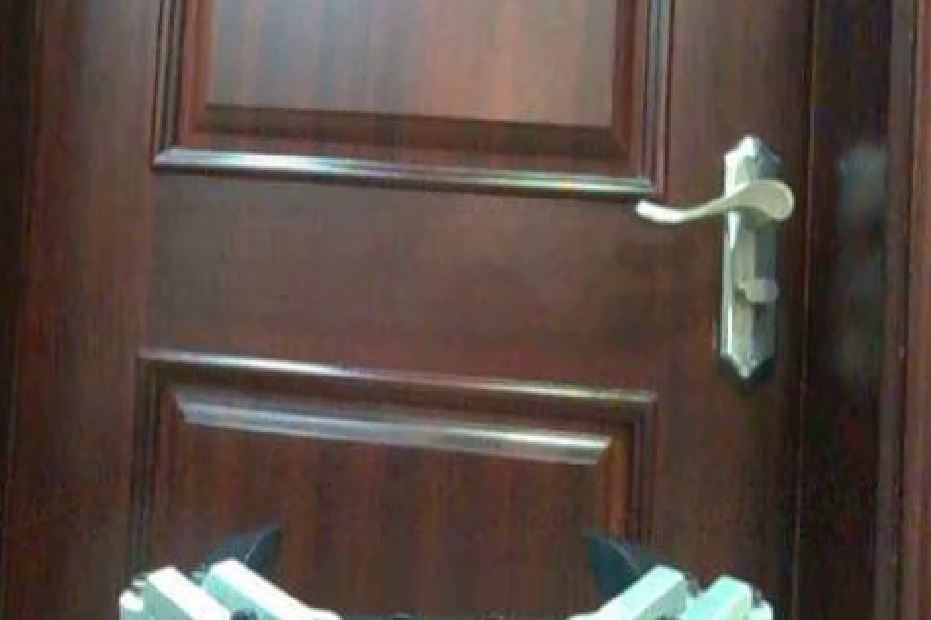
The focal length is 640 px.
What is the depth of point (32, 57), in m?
0.558
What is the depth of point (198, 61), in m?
0.566
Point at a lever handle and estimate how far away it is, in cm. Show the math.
Location: (765, 200)
Opposite edges: (647, 220), (792, 196)
Span in pixels = √((792 − 647)² + (220 − 196)²) = 147 px
Real span ≈ 10.9 cm
Depth = focal length × real span ÷ span in pixels = 640 × 10.9 ÷ 147 = 47.5 cm
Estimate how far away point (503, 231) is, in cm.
54.1
